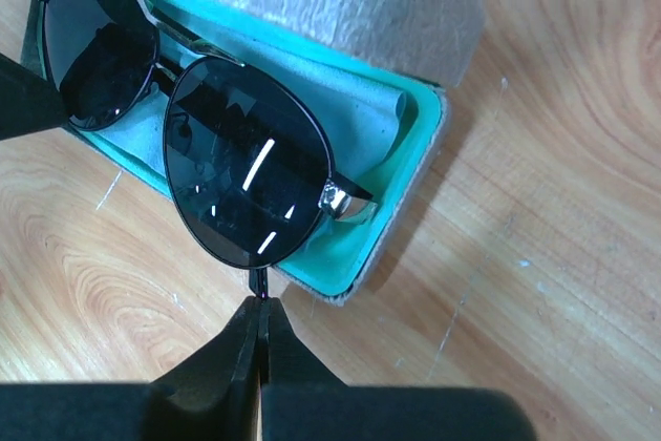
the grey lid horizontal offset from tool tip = Right: 0.024 meters.
